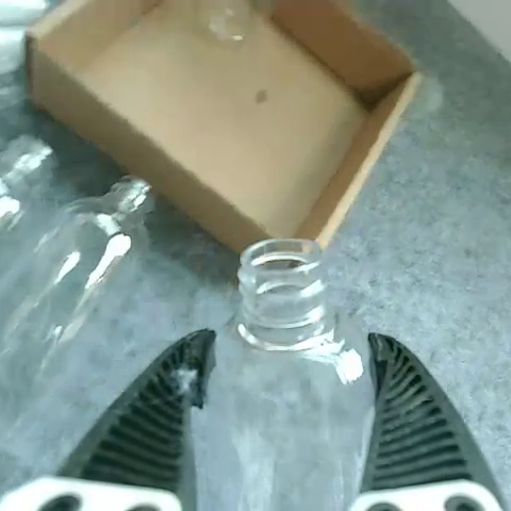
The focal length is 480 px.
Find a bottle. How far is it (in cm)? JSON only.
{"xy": [285, 419], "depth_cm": 10.5}
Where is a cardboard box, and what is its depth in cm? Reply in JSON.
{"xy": [262, 132], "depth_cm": 28.0}
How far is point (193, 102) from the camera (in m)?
0.264
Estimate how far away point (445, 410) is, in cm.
9.3
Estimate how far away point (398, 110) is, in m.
0.276
